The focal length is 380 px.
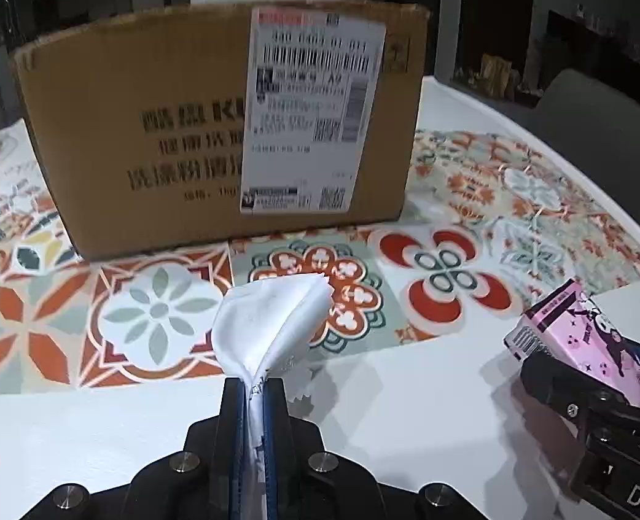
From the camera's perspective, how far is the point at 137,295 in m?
0.206

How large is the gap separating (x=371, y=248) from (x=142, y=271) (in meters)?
0.152

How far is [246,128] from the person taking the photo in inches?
7.85

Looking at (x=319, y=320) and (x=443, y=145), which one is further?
(x=443, y=145)

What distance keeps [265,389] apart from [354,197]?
0.557 ft

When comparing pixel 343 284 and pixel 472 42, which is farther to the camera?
pixel 472 42

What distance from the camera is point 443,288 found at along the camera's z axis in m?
0.231

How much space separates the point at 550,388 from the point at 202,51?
0.216 meters

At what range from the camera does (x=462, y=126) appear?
479 millimetres

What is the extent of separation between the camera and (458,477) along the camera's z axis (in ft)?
0.462

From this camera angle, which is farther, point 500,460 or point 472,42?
point 472,42

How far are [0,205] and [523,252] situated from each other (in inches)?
19.32

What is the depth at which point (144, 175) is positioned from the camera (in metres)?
0.197

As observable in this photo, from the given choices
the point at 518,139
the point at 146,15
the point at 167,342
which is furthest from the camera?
the point at 518,139

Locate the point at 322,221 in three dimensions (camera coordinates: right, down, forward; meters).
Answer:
(0.002, -0.026, 0.258)

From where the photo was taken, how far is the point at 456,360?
19.0 cm

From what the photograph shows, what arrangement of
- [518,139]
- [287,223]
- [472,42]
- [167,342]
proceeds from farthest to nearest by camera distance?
[472,42] > [518,139] > [287,223] > [167,342]

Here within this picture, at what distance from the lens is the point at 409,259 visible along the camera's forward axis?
0.818ft

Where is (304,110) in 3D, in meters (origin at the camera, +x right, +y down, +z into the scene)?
(-0.006, -0.084, 0.202)

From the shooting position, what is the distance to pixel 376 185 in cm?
25.2

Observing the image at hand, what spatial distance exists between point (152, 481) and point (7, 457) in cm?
13.7

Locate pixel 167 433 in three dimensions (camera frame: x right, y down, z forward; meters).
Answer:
(-0.066, 0.077, 0.145)

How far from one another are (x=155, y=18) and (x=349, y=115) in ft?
0.393
